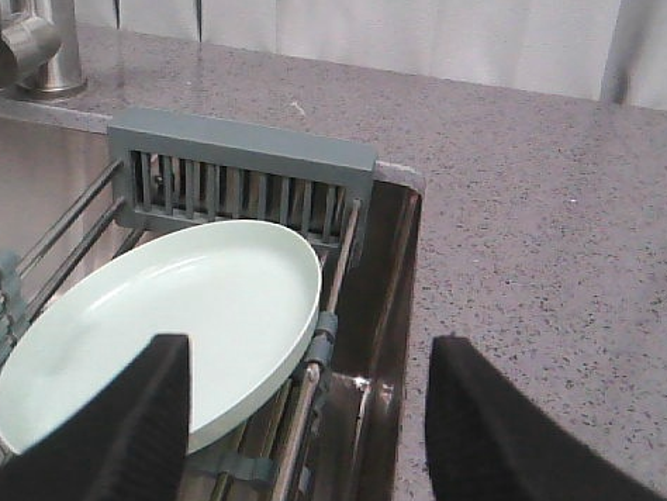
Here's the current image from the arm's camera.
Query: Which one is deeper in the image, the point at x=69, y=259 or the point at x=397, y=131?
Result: the point at x=397, y=131
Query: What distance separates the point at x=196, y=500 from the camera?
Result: about 356 millimeters
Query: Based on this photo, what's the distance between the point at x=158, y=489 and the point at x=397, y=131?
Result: about 453 millimeters
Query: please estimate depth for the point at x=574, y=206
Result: about 463 millimeters
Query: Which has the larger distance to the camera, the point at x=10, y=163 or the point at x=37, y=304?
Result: the point at x=10, y=163
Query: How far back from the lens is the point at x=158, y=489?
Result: about 100 millimeters
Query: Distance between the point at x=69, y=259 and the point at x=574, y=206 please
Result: about 328 millimeters
